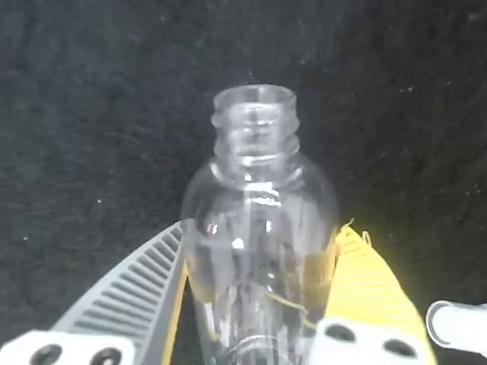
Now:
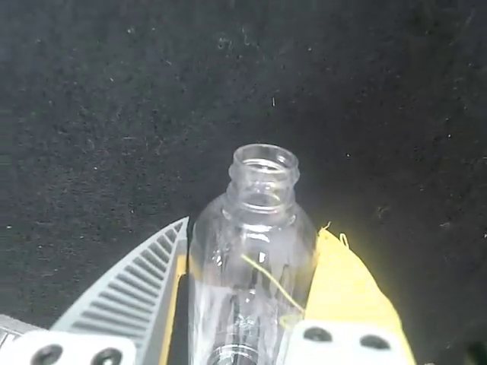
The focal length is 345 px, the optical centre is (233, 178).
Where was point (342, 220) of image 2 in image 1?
hidden
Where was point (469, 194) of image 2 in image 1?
hidden
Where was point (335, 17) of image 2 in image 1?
out of view
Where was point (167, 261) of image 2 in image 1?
on the gripper
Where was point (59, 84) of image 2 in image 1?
out of view
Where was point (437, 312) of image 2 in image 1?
out of view
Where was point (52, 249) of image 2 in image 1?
out of view
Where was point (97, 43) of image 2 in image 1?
out of view
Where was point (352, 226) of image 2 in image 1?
hidden
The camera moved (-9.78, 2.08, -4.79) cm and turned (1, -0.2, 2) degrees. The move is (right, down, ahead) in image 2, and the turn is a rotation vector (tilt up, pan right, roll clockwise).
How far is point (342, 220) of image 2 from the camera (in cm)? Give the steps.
Same point in image 1: hidden, so can't triangulate
Depth ≈ 17.9 cm
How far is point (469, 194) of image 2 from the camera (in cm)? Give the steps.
Same point in image 1: hidden, so can't triangulate
Depth ≈ 17.5 cm
